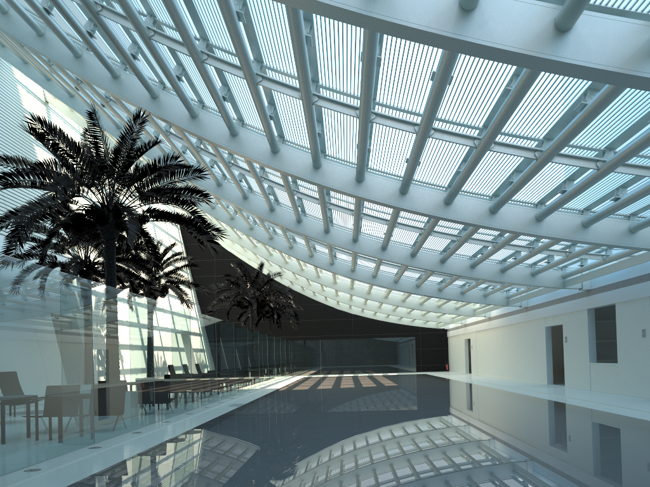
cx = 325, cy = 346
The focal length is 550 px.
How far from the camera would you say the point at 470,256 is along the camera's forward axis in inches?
695

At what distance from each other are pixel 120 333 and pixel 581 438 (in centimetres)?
797

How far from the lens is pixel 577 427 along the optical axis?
9.65 metres

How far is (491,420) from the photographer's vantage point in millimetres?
10906

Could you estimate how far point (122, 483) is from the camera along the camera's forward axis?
6135 mm

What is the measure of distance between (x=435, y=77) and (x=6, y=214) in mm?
10176

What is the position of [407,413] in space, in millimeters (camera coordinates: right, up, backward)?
(1895, -1543, -12657)

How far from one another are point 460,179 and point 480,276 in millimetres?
7974

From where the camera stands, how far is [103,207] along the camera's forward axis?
1182 centimetres

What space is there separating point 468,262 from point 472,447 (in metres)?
10.8

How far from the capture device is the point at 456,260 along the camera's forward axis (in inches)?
693

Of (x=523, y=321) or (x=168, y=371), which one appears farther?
(x=523, y=321)

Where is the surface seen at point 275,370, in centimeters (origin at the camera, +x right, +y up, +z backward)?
(-284, -136, -3194)

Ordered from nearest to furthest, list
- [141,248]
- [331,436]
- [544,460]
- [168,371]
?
[544,460], [331,436], [168,371], [141,248]

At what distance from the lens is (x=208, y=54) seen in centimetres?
882

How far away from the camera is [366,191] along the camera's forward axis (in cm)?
1166

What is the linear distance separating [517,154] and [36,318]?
744cm

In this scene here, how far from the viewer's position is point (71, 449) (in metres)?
8.18

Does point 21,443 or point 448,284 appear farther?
point 448,284

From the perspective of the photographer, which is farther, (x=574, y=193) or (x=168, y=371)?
(x=168, y=371)

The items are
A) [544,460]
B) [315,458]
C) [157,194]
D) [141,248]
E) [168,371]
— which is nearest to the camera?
[544,460]

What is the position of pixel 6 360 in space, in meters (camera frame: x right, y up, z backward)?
(-3.84, -0.17, -6.67)

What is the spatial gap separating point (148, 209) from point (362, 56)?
771 cm
